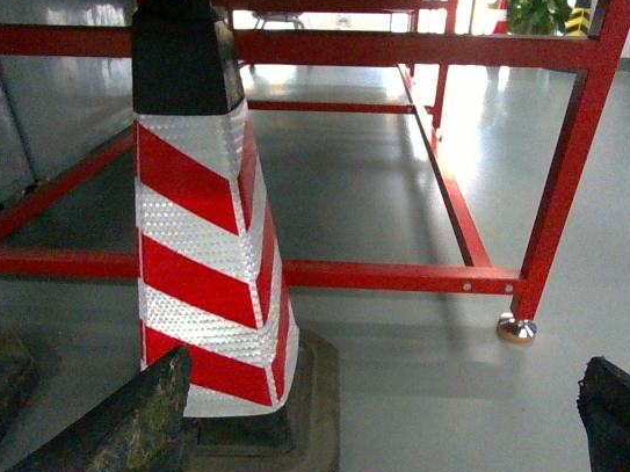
### Give the 3D distance separating pixel (7, 212) and pixel (454, 333). Give it in millimetres.
The straight-line distance between pixel (7, 212) and pixel (454, 333) is 1059 mm.

### Tell me the distance from the viewpoint to pixel (222, 349). Give it in millimetres.
The z-distance from the camera to pixel (222, 349) is 602 mm.

### Distance to pixel (454, 333) exceeds distance to pixel (240, 345) by how much (millimetres)?
The depth gap between pixel (240, 345) and the farther pixel (454, 333) is 345 mm.

### Does pixel (245, 464) sit beyond the 1300 mm mark from the camera?
no

### If I'm looking through this camera, how far away is pixel (227, 209) (millimetres)?
Looking through the camera, pixel (227, 209) is about 531 mm away.

### Is pixel (7, 212) set back farther from the camera than pixel (320, 383)?
yes

### Next, the distance between pixel (245, 464) and pixel (222, 349). Give it in millimetres.
Going straight from pixel (245, 464) to pixel (222, 349) covers 191 mm.

### How far does pixel (227, 209) sit from pixel (240, 345) (millimetres)?
The estimated distance from pixel (227, 209) to pixel (240, 345) is 184 mm.

